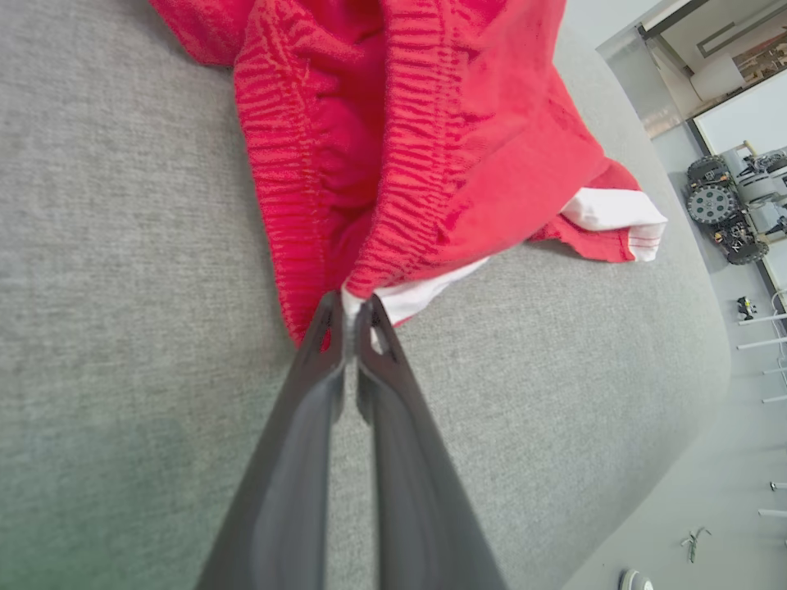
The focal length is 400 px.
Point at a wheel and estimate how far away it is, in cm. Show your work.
Location: (752, 252)
Opposite edges: (728, 260), (768, 247)
Apparent size = sqrt((768 - 728)**2 + (260 - 247)**2) = 42 px
Physical size ~ 26.2 cm
Depth = focal length * physical size / apparent size = 400 * 26.2 / 42 = 249.5 cm
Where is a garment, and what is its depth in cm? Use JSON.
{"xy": [427, 156], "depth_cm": 9.9}
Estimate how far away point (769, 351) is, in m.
2.202
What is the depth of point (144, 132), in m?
0.103
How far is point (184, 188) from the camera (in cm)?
10.5
